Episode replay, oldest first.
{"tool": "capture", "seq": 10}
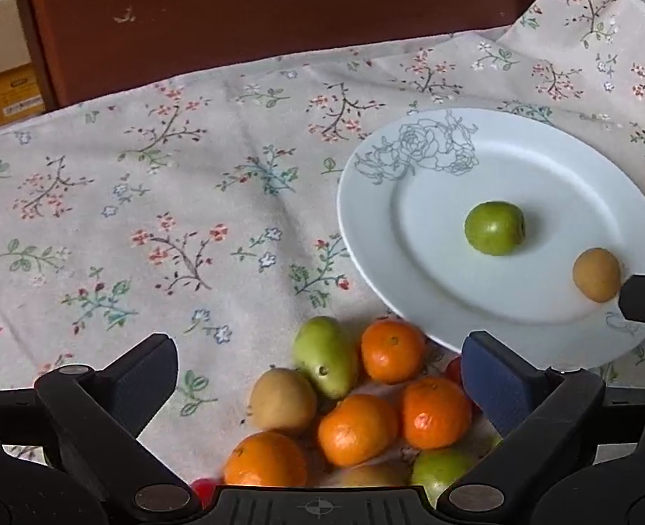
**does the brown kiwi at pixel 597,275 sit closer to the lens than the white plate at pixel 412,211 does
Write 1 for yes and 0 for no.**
1

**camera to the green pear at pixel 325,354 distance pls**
About 22.2 cm.

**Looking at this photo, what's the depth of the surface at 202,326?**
About 25.3 cm.

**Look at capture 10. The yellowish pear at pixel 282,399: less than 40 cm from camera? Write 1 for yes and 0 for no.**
1

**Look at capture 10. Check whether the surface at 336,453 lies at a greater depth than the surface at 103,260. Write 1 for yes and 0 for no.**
0

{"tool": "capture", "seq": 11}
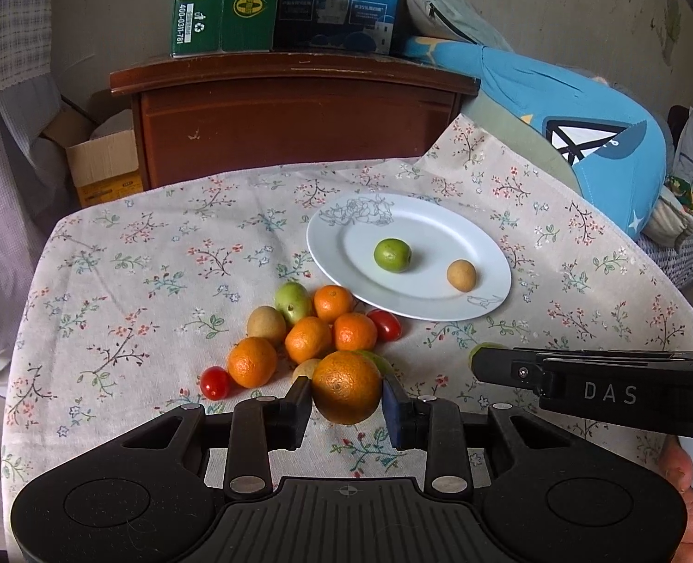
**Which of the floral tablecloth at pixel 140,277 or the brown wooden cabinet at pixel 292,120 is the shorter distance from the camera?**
The floral tablecloth.

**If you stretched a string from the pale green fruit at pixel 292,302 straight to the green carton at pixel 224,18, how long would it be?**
About 30.6 cm.

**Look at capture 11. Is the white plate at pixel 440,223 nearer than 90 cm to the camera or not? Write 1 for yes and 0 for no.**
1

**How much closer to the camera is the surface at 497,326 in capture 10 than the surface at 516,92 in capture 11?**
12.3 cm.

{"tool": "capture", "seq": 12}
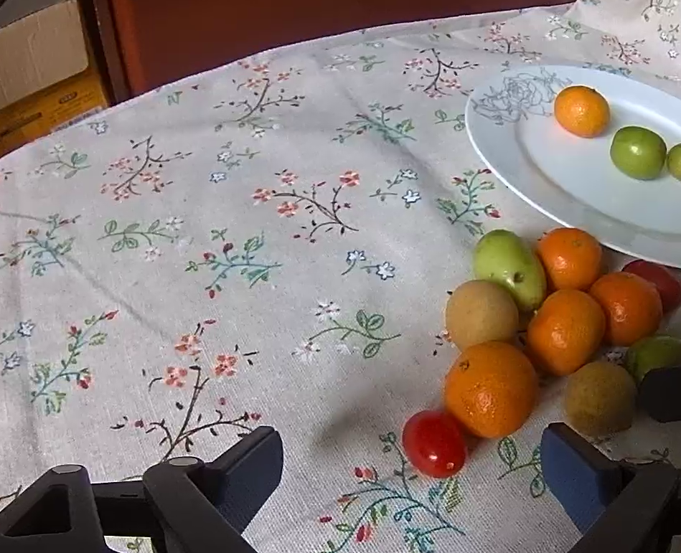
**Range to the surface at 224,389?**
About 19.2 cm.

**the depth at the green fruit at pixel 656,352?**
About 16.6 cm.

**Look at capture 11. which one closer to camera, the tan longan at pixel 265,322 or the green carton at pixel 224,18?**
The tan longan.

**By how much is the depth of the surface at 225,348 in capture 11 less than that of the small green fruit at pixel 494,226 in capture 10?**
4.3 cm.

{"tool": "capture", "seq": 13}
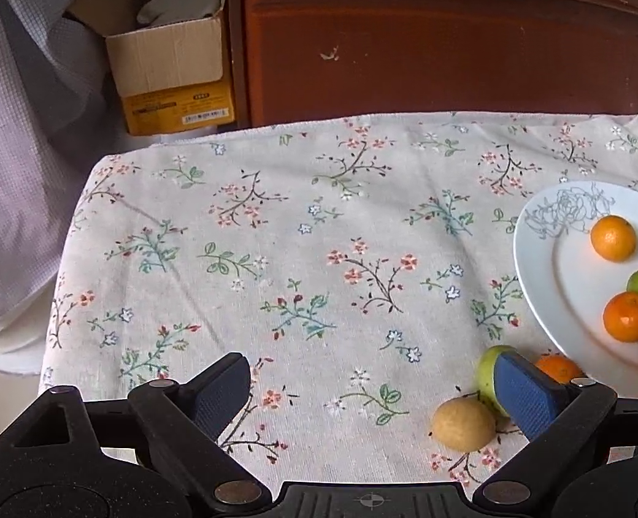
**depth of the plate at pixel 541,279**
About 25.3 cm.

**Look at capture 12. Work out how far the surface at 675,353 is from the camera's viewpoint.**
About 16.4 cm.

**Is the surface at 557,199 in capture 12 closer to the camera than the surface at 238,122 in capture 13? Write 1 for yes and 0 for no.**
1

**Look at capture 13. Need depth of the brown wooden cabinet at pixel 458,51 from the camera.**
About 32.3 cm.

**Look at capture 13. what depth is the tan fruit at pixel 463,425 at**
About 19.0 cm.

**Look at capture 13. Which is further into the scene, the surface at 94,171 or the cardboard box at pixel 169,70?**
The cardboard box at pixel 169,70.

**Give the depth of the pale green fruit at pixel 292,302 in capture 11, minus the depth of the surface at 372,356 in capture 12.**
3.9 cm.

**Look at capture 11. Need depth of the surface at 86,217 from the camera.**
About 31.4 cm.

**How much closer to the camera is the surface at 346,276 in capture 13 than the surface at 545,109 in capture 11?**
6.5 cm.

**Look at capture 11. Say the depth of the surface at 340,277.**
About 27.5 cm.

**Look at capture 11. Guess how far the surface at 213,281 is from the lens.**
About 27.5 cm.

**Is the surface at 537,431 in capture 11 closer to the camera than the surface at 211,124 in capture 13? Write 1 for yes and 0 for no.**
1

